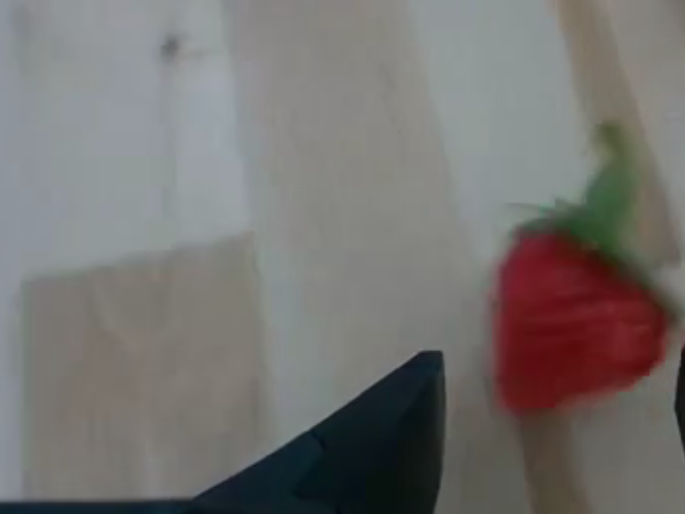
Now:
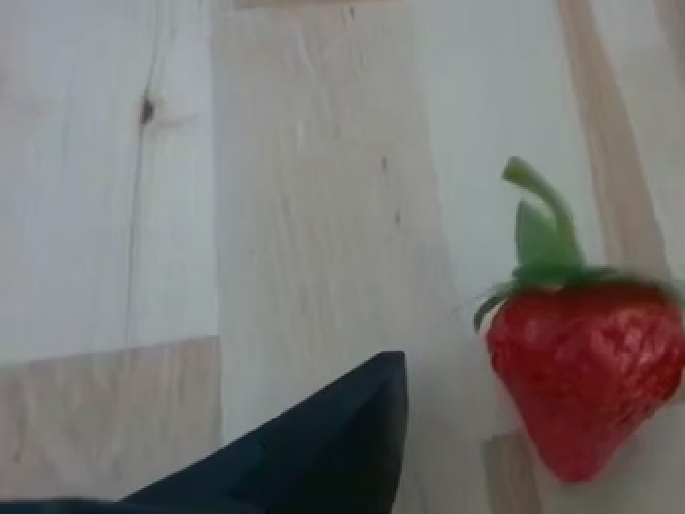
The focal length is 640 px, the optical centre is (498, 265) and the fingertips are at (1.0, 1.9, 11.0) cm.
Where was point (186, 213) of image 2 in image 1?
[212, 131]
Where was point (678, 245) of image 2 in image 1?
[655, 127]
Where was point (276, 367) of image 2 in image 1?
[301, 259]
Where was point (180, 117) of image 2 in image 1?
[199, 49]
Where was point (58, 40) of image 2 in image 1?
out of view
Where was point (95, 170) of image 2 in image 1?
[131, 99]
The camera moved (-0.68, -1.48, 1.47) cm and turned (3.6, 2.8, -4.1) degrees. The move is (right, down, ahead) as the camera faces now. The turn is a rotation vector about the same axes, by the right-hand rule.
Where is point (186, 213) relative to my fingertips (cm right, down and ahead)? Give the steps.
Same point in image 1: (212, 131)
Lens distortion: small
Without the rotation = (212, 131) rotated by (-3.6, -2.8, 4.1) degrees = (187, 149)
Disparity in y = 149 - 213 = -64 px
Pixels from centre = 149 - 265 = -116 px
Depth = (focal length · move down - pixels from centre · move ahead) / disparity = (640 · (-1.48) - (-116) · 1.47) / (-64) = (-947.2 - (-170.52)) / (-64) = -776.68 / (-64) = 12.1 cm
Right of the camera = (x - centre x) · depth / focal length = (186 - 498) · 12.1 / 640 = -5.9 cm
Down from the camera = (y - centre y) · depth / focal length = (213 - 265) · 12.1 / 640 = -1.0 cm
Offset = (right, down, depth) - fingertips = (-5.9, -1.0, 12.1) - (1.0, 1.9, 11.0) = (-6.9, -2.9, 1.1) cm
Would closing now pinch that exact spot? no
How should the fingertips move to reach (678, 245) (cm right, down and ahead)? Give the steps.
Same point in image 1: (655, 127)
Lens distortion: small
Without the rotation = (655, 127) rotated by (-3.6, -2.8, 4.1) degrees = (629, 180)
Disparity in y = 180 - 245 = -65 px
Pixels from centre = 180 - 265 = -85 px
Depth = (focal length · move down - pixels from centre · move ahead) / disparity = (640 · (-1.48) - (-85) · 1.47) / (-65) = (-947.2 - (-124.95)) / (-65) = -822.25 / (-65) = 12.7 cm
Right of the camera = (x - centre x) · depth / focal length = (678 - 498) · 12.7 / 640 = 3.6 cm
Down from the camera = (y - centre y) · depth / focal length = (245 - 265) · 12.7 / 640 = -0.4 cm
Offset = (right, down, depth) - fingertips = (3.6, -0.4, 12.7) - (1.0, 1.9, 11.0) = (2.6, -2.3, 1.7) cm
Would closing now pinch that exact spot? no
